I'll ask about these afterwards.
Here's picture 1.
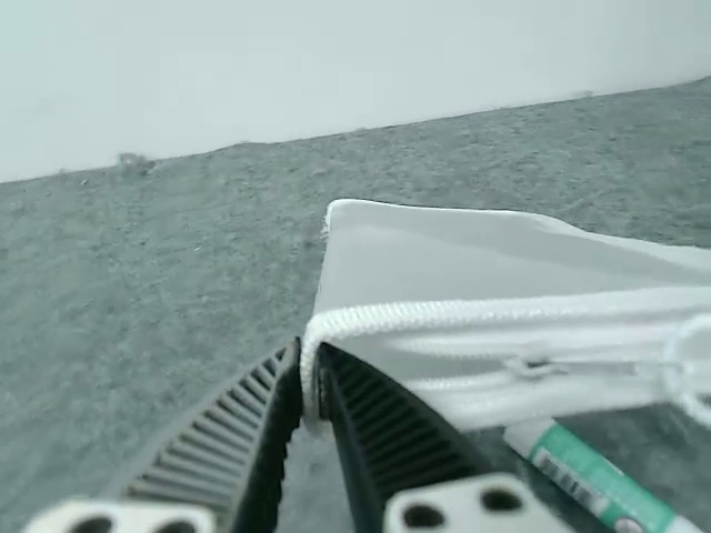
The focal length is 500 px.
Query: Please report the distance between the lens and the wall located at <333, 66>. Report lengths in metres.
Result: 0.410 meters
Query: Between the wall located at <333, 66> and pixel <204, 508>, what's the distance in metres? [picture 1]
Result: 0.393 meters
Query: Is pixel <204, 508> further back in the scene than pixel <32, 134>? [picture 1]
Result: nope
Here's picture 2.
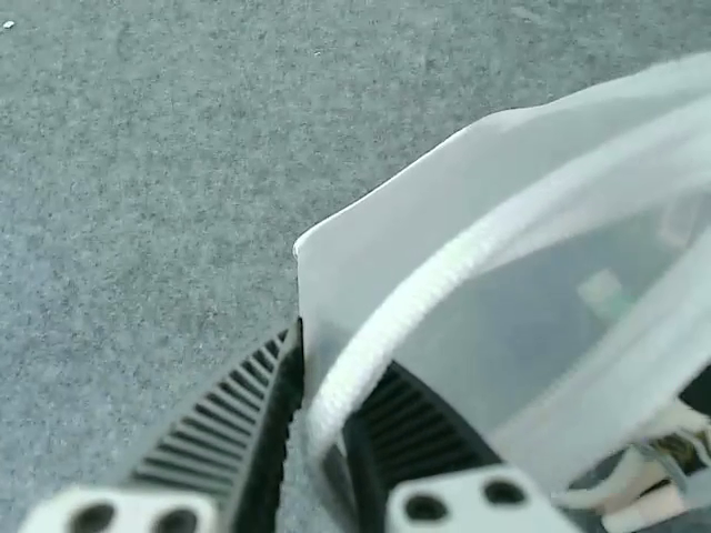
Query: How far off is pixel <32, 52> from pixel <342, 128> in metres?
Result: 0.261 meters
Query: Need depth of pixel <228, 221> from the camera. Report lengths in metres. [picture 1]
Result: 0.336 meters
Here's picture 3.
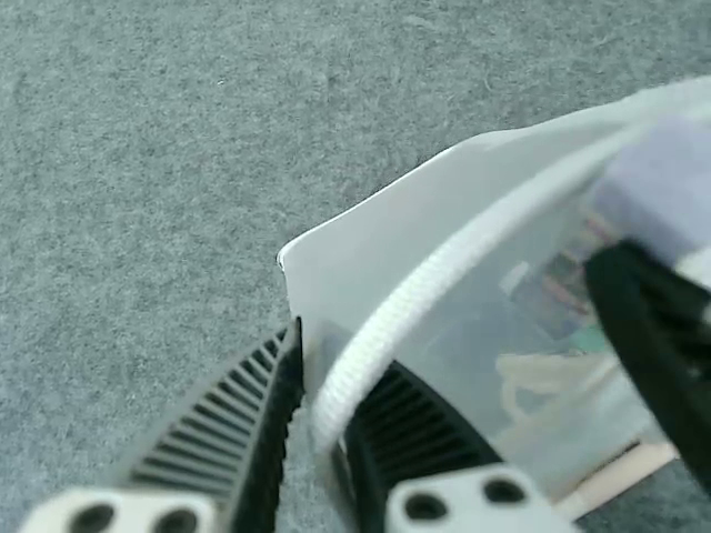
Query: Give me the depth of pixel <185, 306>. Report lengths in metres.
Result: 0.288 meters
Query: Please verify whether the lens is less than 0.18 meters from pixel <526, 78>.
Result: nope
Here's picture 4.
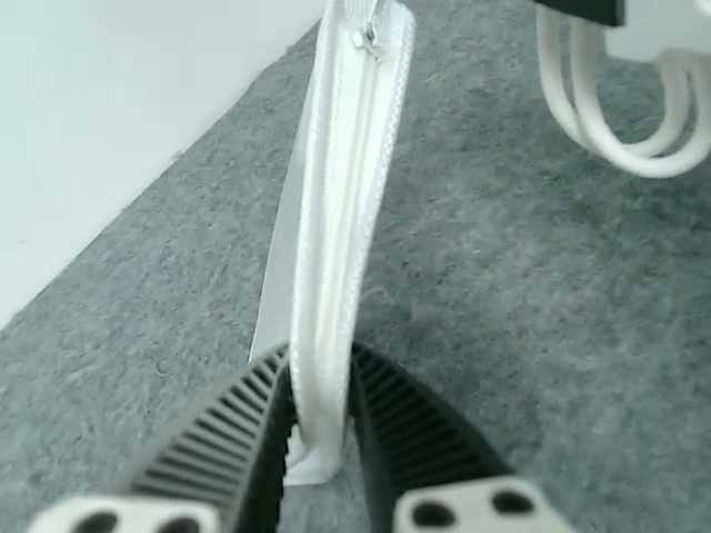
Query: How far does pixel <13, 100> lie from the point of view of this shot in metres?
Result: 0.355 meters
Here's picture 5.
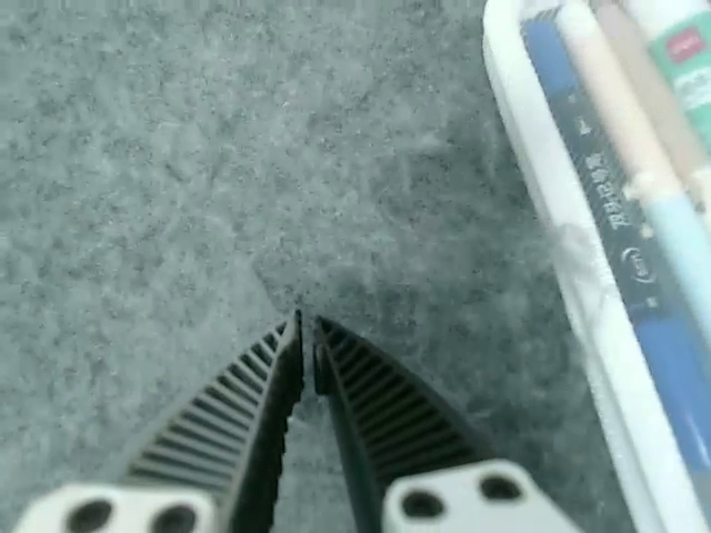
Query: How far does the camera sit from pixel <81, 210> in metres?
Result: 0.158 meters
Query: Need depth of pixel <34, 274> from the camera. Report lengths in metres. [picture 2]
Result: 0.332 meters
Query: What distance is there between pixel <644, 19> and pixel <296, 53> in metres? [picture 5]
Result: 0.108 meters
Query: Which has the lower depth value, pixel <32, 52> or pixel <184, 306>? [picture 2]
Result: pixel <184, 306>
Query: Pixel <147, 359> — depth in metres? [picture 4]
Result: 0.313 meters
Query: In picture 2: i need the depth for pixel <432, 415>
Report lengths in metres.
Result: 0.094 meters
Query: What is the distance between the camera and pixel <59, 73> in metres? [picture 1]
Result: 0.423 meters
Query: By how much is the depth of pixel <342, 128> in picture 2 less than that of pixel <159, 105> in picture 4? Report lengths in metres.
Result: 0.082 meters
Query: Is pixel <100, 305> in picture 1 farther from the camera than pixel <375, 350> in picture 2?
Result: yep
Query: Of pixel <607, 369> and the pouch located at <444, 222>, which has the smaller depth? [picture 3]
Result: pixel <607, 369>
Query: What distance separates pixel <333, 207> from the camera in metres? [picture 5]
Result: 0.152 meters
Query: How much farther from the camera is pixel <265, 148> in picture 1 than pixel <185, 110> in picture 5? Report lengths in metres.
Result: 0.241 meters
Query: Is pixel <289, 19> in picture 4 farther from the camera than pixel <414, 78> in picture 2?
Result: yep
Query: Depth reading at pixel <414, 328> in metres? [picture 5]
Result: 0.143 meters
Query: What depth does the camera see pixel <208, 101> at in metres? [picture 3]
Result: 0.326 meters
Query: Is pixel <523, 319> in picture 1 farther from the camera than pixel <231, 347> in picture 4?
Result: nope
